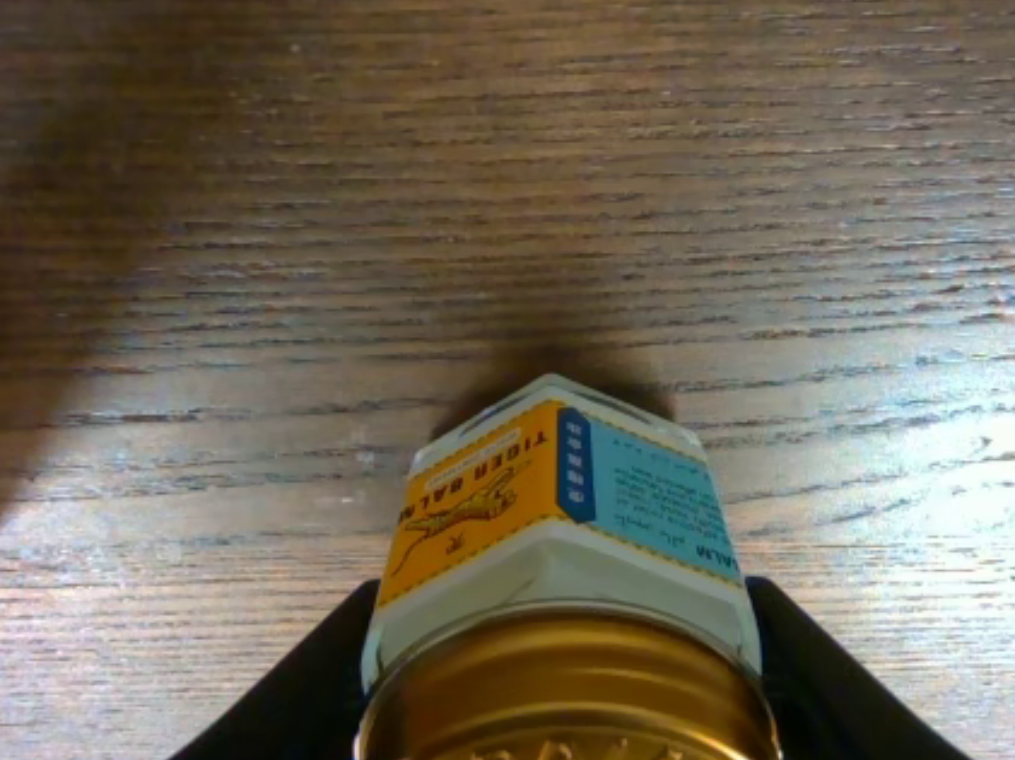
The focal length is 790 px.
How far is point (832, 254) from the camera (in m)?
0.100
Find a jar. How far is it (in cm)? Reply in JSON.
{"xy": [572, 573], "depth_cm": 6.8}
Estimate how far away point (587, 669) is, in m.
0.061
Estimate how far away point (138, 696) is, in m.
0.127
